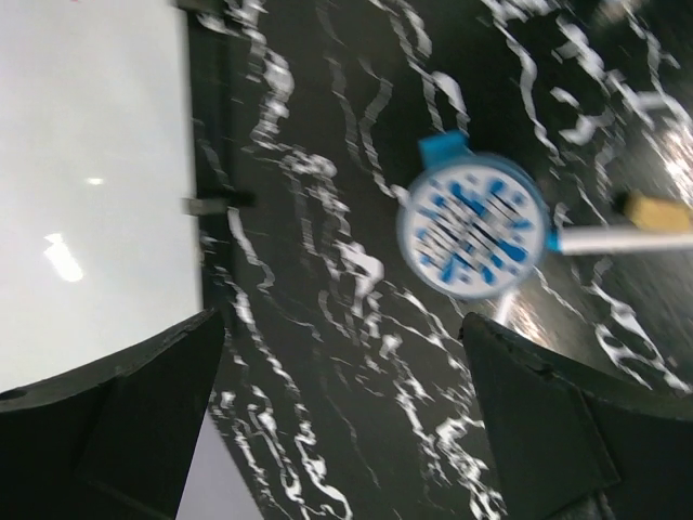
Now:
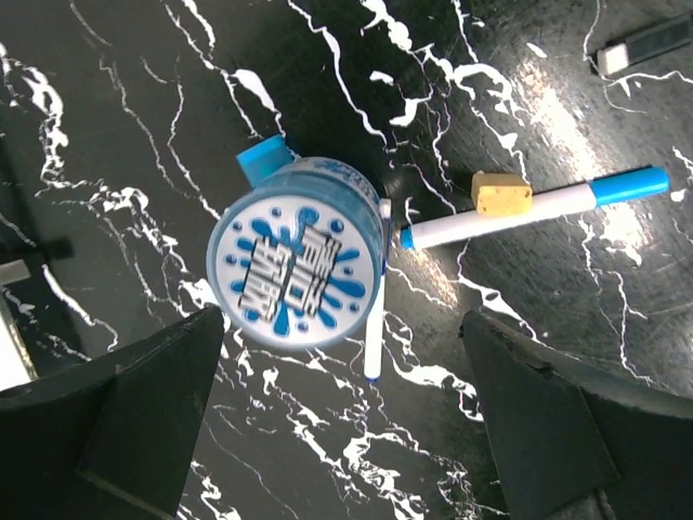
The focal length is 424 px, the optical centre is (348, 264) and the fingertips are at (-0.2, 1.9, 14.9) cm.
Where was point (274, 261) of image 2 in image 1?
[457, 219]
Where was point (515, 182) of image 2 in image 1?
[677, 203]
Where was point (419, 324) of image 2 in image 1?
[542, 323]
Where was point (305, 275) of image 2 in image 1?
[480, 235]
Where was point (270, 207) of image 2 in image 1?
[466, 173]
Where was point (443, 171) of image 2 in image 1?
[604, 188]
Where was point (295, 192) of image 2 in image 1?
[490, 164]
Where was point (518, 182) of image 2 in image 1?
[679, 203]
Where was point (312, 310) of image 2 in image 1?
[477, 265]
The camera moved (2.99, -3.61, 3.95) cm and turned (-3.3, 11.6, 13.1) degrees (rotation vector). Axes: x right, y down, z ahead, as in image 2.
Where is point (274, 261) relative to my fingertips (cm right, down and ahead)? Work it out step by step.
Match in image 1: (457, 219)
Lens distortion: small
With the camera's turn undone = (457, 219) rotated by (3.3, -11.6, -13.1) degrees = (355, 182)
Disparity in x = 355 − 274 = 81 px
Pixels from centre = 355 − 348 = 7 px
Depth = (focal length × move right − pixels from centre × move ahead) ÷ disparity = (424 × 2.99 − 7 × 3.95) ÷ 81 = (1267.76 − 27.65) ÷ 81 = 1240.11 ÷ 81 = 15.3 cm
Right of the camera = (x − centre x) × depth ÷ focal length = (274 − 348) × 15.3 ÷ 424 = -2.7 cm
Down from the camera = (y − centre y) × depth ÷ focal length = (261 − 264) × 15.3 ÷ 424 = -0.1 cm
From the fingertips = (right, down, depth) − fingertips = (-2.7, -0.1, 15.3) − (-0.2, 1.9, 14.9) = (-2.5, -2.0, 0.4) cm
Would the fingertips close on that exact spot? no
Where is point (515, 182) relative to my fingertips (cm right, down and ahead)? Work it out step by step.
Match in image 1: (677, 203)
Lens distortion: small
With the camera's turn undone = (677, 203) rotated by (3.3, -11.6, -13.1) degrees = (539, 130)
Disparity in y = 130 − 182 = -52 px
Pixels from centre = 130 − 264 = -134 px
Depth = (focal length × move down − pixels from centre × move ahead) ÷ disparity = (424 × (-3.61) − (-134) × 3.95) ÷ (-52) = (-1530.64 − (-529.3)) ÷ (-52) = -1001.34 ÷ (-52) = 19.3 cm
Right of the camera = (x − centre x) × depth ÷ focal length = (515 − 348) × 19.3 ÷ 424 = 7.6 cm
Down from the camera = (y − centre y) × depth ÷ focal length = (182 − 264) × 19.3 ÷ 424 = -3.7 cm
From the fingertips = (right, down, depth) − fingertips = (7.6, -3.7, 19.3) − (-0.2, 1.9, 14.9) = (7.8, -5.6, 4.4) cm
Would the fingertips close on that exact spot? no
